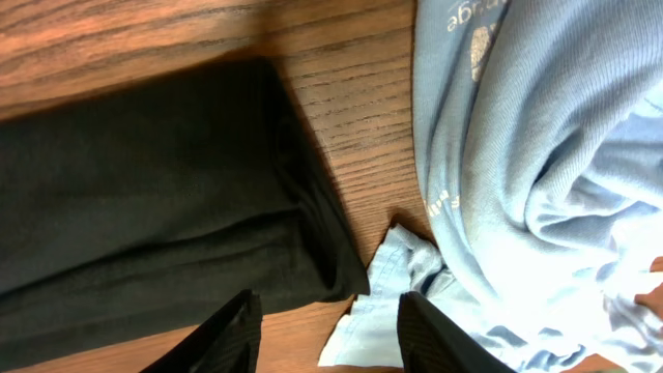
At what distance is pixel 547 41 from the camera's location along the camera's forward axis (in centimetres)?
9.2

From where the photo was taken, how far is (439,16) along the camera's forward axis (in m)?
0.110

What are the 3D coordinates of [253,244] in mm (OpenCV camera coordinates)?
(-37, 29, 167)

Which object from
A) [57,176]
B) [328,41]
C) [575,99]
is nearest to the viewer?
[575,99]

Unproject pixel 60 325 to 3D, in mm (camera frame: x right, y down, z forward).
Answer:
(-171, 90, 212)

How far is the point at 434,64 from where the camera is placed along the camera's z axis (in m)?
0.120

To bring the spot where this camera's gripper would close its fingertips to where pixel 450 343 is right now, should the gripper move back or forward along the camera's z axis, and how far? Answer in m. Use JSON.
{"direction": "back", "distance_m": 0.032}

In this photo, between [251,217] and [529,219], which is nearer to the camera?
[529,219]

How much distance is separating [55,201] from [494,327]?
0.967 ft

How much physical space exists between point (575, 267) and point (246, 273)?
0.163 metres

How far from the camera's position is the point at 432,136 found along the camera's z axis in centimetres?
14.0

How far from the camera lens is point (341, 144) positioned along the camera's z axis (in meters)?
0.148

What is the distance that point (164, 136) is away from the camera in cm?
13.5

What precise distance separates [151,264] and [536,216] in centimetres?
18.4

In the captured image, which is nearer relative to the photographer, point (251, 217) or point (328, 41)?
point (328, 41)

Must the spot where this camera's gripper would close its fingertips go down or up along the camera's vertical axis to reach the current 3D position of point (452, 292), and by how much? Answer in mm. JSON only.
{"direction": "down", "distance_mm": 32}

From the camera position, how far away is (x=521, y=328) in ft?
0.786

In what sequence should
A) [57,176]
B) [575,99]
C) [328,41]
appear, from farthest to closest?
[57,176] > [328,41] > [575,99]

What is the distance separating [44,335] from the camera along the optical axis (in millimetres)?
220

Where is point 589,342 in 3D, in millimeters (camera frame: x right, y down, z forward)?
(189, 114, 240)

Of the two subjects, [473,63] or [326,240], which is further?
[326,240]

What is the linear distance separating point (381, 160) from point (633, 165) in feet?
0.342

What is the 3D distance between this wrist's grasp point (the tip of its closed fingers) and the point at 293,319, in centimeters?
17.0

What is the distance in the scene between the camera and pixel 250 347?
0.085m

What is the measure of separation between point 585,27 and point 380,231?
127 mm

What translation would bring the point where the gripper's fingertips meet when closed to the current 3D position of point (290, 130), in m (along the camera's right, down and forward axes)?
(-0.015, -0.057, 0.041)

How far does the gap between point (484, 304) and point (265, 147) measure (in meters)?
0.172
